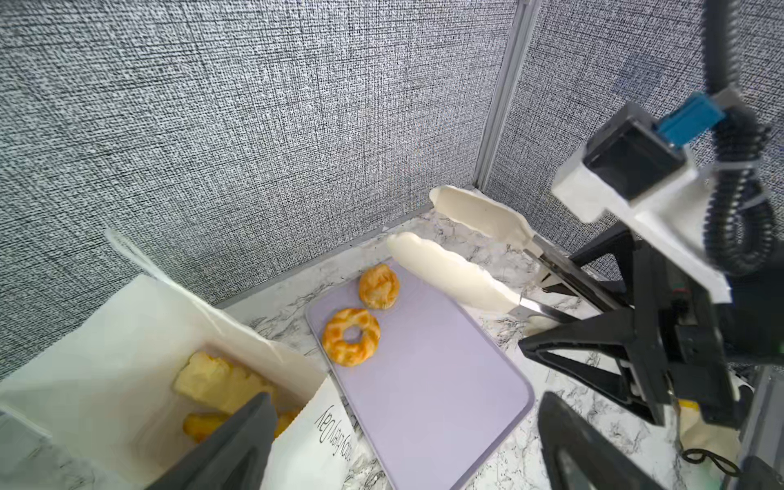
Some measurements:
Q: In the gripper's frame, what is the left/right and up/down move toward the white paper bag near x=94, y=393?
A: Move 277 mm left and 129 mm down.
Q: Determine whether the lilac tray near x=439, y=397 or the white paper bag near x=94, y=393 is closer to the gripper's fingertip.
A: Closest is the white paper bag.
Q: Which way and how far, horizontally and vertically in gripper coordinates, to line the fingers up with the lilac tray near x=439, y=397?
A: The gripper should go 63 mm right and 318 mm down.
